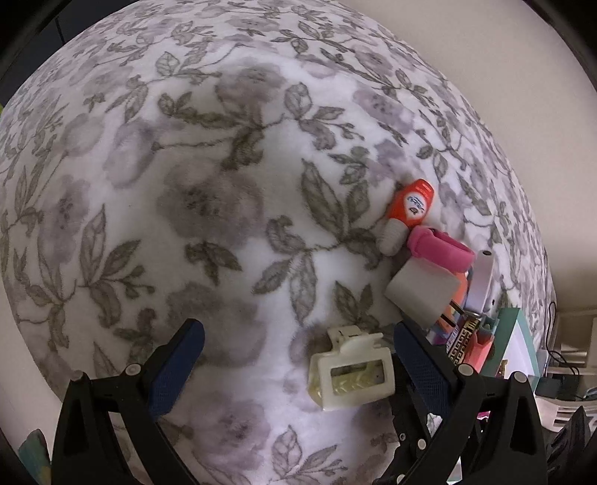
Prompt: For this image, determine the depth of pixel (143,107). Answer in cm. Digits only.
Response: 12.8

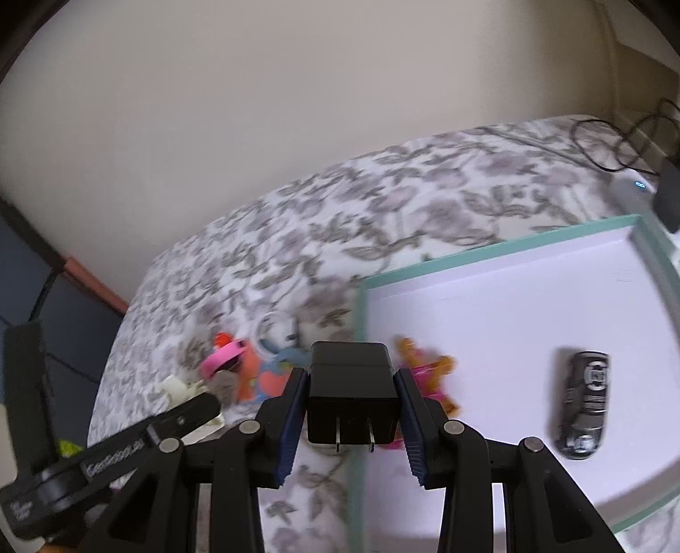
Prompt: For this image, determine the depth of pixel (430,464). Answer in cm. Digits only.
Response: 5.9

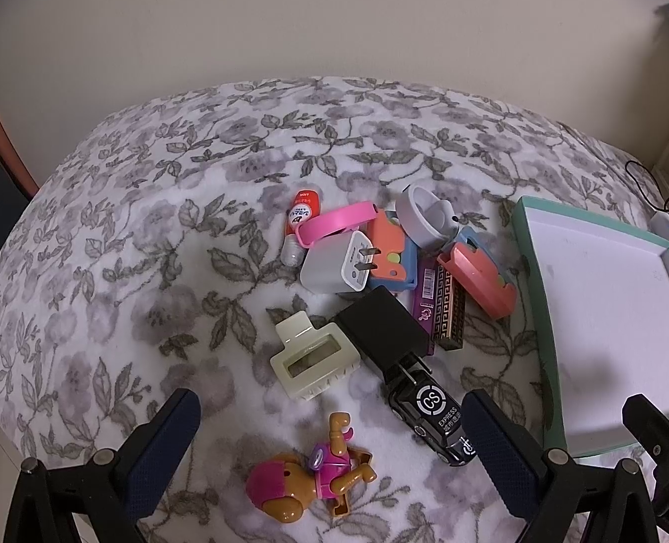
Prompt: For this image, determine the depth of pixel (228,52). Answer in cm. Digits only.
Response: 46.3

